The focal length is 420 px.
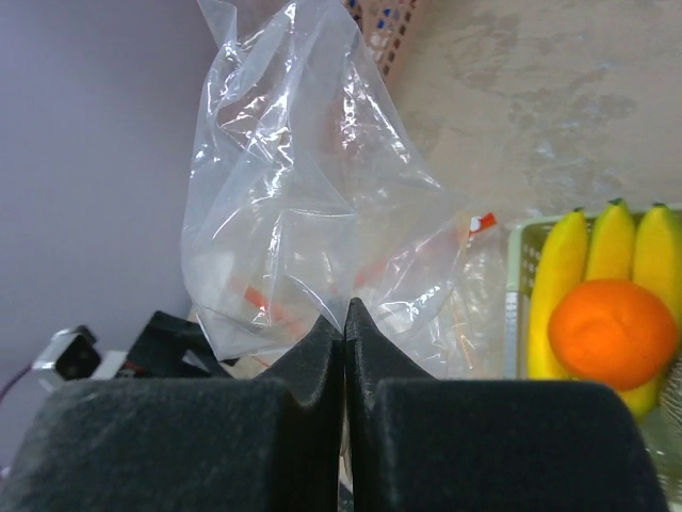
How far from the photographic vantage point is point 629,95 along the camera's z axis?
16.34 inches

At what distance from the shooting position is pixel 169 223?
30.80 inches

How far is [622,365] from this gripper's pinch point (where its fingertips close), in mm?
217

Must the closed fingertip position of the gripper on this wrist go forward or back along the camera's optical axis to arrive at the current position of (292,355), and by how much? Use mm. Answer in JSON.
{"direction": "back", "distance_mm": 58}

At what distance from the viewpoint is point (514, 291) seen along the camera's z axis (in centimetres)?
36.3

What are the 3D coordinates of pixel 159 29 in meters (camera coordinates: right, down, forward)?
(-0.307, -0.378, 0.673)

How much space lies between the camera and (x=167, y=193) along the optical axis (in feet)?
2.51

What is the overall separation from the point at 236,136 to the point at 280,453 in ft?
0.83

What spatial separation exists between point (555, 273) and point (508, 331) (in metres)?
0.06

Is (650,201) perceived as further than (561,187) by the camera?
No

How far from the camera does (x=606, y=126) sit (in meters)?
0.42

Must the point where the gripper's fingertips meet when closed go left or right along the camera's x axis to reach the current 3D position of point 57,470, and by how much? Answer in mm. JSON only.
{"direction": "left", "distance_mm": 20}

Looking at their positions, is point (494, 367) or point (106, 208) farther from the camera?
point (106, 208)

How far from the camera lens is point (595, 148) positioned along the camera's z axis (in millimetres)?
424

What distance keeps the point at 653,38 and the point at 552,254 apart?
26.8 cm

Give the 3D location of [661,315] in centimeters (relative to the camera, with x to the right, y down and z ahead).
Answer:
(20.1, 3.4, 26.6)

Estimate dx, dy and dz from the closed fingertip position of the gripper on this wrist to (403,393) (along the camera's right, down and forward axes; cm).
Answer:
(0.6, -0.5, -11.5)

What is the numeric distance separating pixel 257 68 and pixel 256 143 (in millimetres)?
52

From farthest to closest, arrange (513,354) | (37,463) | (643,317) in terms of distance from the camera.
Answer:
(513,354)
(643,317)
(37,463)

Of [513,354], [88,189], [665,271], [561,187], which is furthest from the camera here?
[88,189]

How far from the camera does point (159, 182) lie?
0.75 metres

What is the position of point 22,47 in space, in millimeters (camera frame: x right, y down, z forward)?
(-445, -293, 567)

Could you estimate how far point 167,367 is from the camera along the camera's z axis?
1.375ft

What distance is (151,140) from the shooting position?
71.6 cm

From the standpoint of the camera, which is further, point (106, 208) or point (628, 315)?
point (106, 208)

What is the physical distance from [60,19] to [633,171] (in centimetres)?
75.1

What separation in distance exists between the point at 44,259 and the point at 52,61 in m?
0.30
